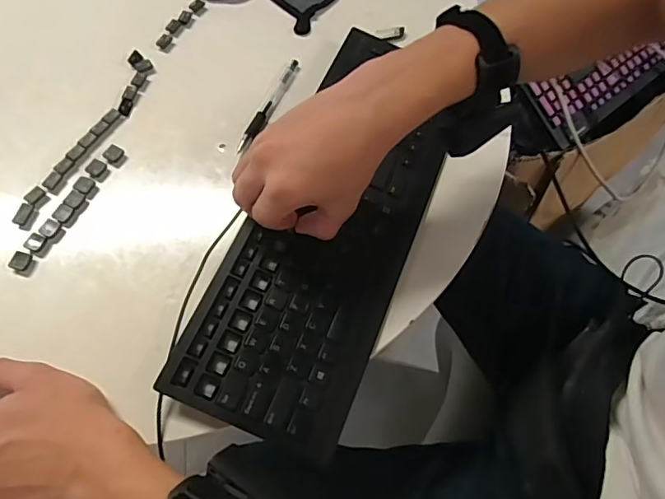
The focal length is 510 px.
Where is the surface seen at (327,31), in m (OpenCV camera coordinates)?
(-0.006, -0.251, 0.589)

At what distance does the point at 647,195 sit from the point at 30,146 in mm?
1066

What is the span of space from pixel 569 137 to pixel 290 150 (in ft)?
2.103

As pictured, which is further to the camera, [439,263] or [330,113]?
[439,263]

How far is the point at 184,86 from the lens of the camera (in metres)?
0.533

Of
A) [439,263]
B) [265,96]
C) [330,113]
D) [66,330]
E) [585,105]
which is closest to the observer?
[330,113]

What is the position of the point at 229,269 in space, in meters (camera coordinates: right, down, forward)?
(-0.087, 0.017, 0.429)

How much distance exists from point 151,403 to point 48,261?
0.158 meters

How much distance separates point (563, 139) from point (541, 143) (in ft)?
0.112

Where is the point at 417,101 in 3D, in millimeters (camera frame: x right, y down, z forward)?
(62, -107, 371)

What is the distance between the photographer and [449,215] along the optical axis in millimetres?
491

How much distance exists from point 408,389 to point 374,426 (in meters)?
0.112

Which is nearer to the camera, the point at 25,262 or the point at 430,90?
the point at 430,90

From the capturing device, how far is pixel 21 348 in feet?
1.350

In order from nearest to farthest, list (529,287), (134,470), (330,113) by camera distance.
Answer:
1. (134,470)
2. (330,113)
3. (529,287)

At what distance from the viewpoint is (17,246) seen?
44.1cm

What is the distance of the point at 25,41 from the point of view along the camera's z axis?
55.8cm

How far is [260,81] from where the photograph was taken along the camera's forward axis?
55.1 cm

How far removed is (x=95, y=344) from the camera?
41.9cm

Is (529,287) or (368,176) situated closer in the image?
(368,176)

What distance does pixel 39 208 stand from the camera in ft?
1.530

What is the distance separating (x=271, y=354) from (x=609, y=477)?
1.010 feet

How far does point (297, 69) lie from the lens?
0.555m
